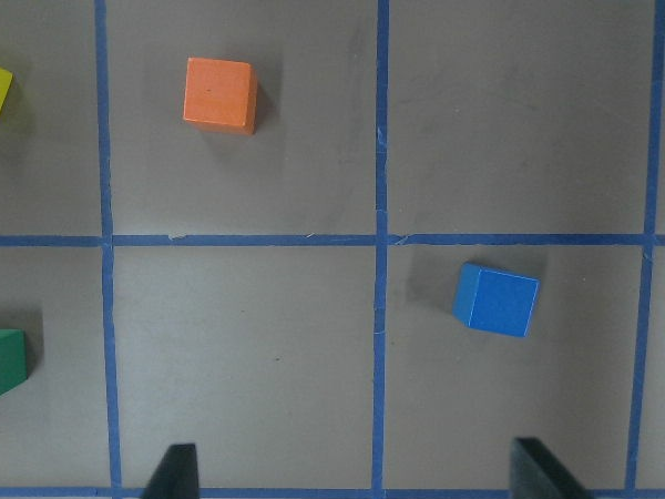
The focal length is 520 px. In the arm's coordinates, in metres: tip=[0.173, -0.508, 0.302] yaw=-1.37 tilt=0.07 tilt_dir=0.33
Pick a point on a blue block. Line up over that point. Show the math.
Blue block: pixel (495, 301)
Spot straight below the gripper: (330, 316)
Offset right in the picture ~ 0.132 m
Offset up in the picture ~ 0.017 m
Picture right, in the arm's axes = (cos(yaw), sin(yaw)) = (cos(-1.37), sin(-1.37)) = (0.199, -0.980)
Picture up, in the arm's axes = (-sin(yaw), cos(yaw)) = (0.980, 0.199)
Move = offset right * picture right + offset up * picture up = 0.132 * (0.199, -0.980) + 0.017 * (0.980, 0.199) = (0.043, -0.126) m
New position = tip + move = (0.173, -0.508) + (0.043, -0.126) = (0.216, -0.634) m
Length of the move = sqrt(0.043**2 + (-0.126)**2) = 0.133 m
Already lined up (within 0.02 m)? 0.133 >= 0.02, so no
